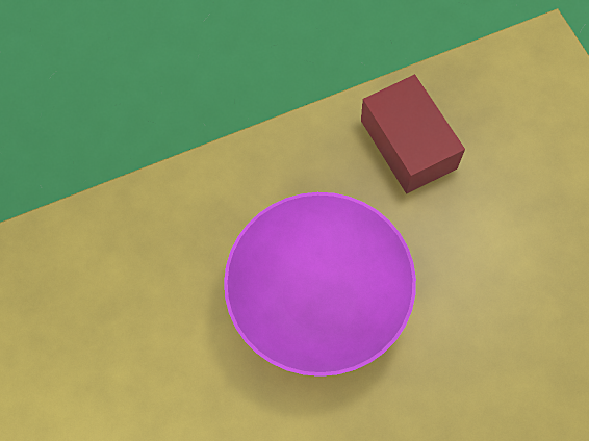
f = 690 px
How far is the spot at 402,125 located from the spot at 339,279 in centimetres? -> 15.4 cm.
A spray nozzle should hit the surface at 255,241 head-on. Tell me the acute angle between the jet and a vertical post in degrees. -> 59 deg.
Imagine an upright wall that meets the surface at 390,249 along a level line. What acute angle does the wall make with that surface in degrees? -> 30 deg.
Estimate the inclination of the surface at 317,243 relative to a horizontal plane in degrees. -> 34 deg.
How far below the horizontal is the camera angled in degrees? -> 68 deg.
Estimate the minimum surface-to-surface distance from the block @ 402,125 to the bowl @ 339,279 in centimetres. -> 4.9 cm.
